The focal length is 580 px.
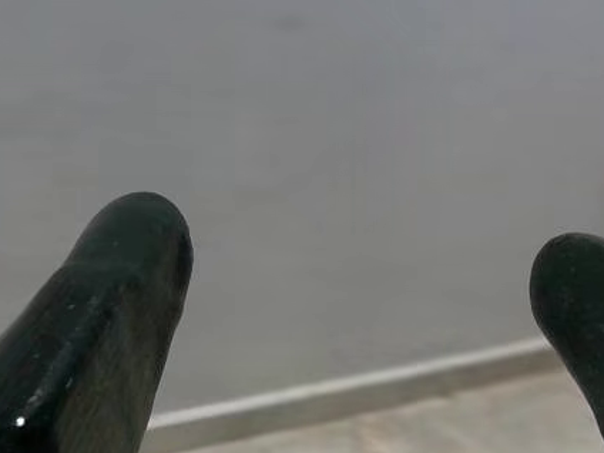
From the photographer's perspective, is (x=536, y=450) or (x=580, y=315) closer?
(x=580, y=315)

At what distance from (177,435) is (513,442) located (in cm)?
53.3

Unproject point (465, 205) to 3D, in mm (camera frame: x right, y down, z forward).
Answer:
(223, -28, 789)

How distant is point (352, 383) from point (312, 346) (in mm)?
116

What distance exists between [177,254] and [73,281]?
0.024 m

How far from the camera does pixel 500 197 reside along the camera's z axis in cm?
79.4

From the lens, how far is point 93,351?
64 millimetres

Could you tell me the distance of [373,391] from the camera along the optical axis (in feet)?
3.114

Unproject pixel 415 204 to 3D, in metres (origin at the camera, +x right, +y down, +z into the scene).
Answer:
(0.150, -0.029, 0.771)

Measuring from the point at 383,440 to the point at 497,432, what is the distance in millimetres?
189

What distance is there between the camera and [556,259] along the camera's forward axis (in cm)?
9.6

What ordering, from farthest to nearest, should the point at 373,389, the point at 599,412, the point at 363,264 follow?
the point at 373,389 > the point at 363,264 > the point at 599,412

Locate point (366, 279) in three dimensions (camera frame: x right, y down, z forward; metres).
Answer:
(0.091, 0.075, 0.819)

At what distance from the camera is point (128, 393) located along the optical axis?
2.97 inches

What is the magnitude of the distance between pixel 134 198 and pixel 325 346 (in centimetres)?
80.2

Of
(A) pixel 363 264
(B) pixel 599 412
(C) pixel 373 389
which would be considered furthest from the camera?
(C) pixel 373 389

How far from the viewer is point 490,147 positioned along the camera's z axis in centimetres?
75.4

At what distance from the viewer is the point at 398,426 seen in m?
0.958

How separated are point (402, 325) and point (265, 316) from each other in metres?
0.216

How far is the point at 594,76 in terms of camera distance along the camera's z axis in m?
0.732

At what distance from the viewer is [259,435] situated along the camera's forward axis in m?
0.952

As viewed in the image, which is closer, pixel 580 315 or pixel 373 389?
pixel 580 315
